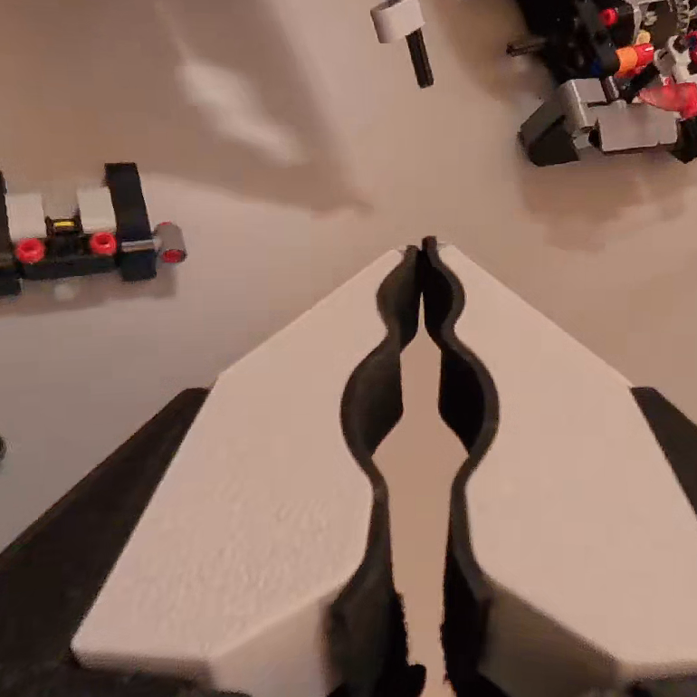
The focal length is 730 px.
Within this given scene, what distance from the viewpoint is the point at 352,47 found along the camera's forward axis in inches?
9.25

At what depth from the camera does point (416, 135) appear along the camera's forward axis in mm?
236

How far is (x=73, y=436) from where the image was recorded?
0.627 ft

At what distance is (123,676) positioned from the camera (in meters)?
0.07

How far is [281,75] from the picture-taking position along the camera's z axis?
226mm

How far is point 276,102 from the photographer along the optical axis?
224mm
